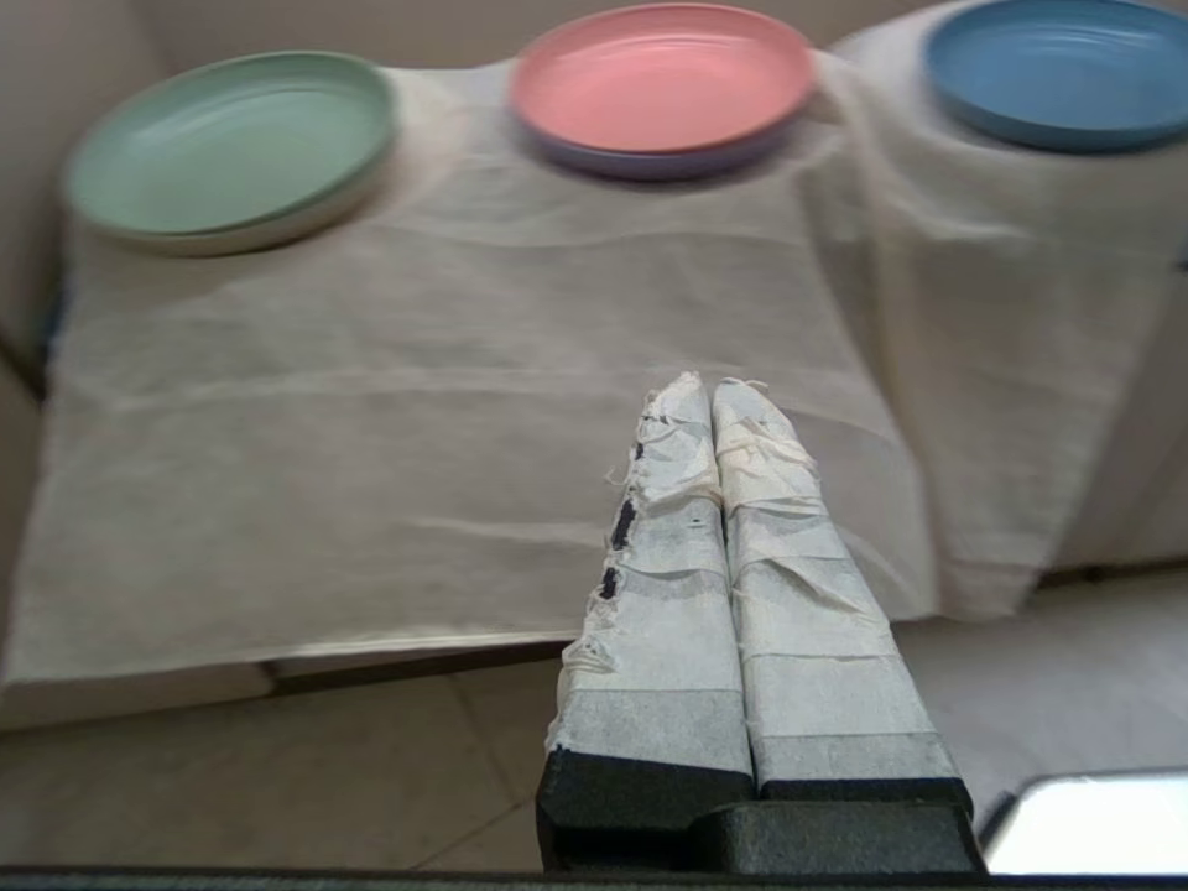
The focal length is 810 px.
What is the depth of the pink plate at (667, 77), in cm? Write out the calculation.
Real span ≈ 19.5 cm
Edge pixels: (514, 77), (813, 77)
Span in the image = 813 - 514 = 299 px
Depth = focal length · real span / span in the image = 810 · 19.5 / 299 = 52.8 cm
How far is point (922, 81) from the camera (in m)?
0.541
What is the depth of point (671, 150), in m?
0.454
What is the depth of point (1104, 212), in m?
0.487
